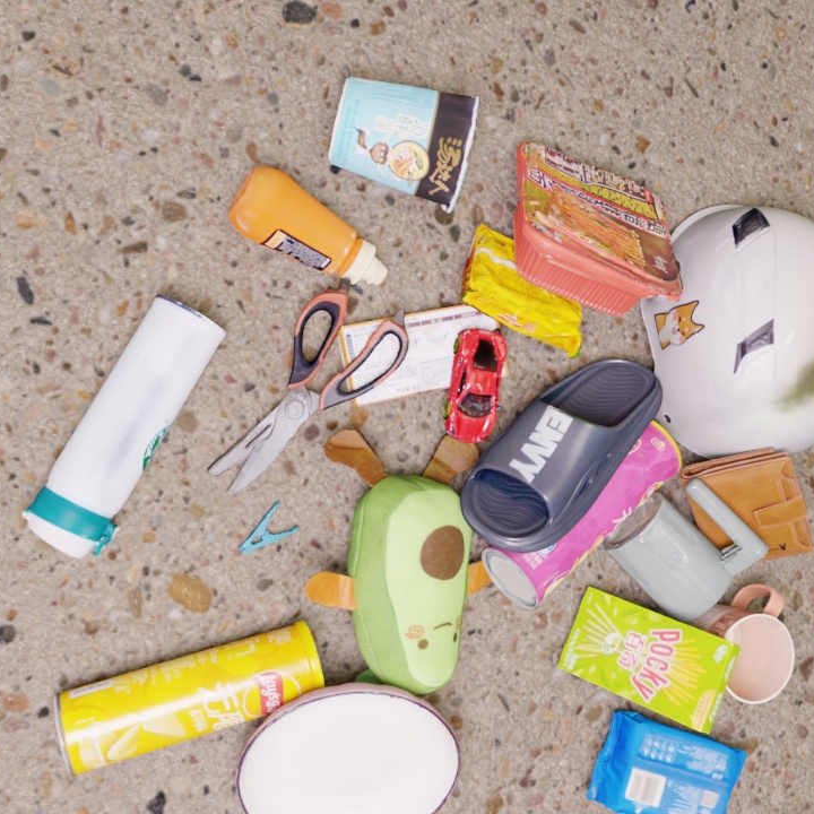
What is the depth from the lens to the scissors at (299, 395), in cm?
92.5
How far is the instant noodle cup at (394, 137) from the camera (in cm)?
93.8
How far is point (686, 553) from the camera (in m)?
0.963
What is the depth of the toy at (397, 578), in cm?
92.6
